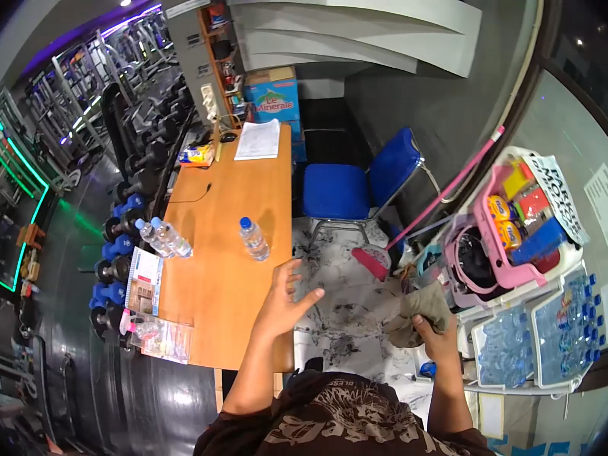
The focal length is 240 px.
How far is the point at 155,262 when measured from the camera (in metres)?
0.812

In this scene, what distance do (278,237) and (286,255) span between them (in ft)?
0.242

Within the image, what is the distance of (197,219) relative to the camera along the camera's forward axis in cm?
97.1

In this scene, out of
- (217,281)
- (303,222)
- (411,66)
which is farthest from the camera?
(303,222)

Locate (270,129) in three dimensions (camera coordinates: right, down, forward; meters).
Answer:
(-0.195, -0.564, 1.259)

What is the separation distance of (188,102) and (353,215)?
1501 millimetres

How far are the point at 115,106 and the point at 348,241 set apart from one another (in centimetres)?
220.2

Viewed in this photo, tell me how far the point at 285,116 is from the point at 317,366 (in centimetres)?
182.5

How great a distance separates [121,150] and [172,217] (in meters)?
1.045

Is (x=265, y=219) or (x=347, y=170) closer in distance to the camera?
(x=265, y=219)

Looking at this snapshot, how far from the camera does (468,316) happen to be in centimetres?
74.7

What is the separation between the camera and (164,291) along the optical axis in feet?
2.656

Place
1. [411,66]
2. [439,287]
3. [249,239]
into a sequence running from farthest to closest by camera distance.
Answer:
[411,66] → [249,239] → [439,287]

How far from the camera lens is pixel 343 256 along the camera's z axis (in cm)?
169.7

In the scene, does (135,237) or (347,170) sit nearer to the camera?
(135,237)

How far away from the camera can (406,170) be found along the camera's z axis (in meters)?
1.068

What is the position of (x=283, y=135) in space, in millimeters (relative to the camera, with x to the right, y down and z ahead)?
(-111, -508, 1224)

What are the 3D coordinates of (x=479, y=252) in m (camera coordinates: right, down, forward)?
(0.763, 0.103, 0.810)

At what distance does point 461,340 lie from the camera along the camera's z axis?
0.817m

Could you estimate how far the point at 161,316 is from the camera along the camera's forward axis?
75.3 centimetres

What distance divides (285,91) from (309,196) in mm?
823

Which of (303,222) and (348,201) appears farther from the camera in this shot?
(303,222)

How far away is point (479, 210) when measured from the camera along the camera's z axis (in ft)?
2.041
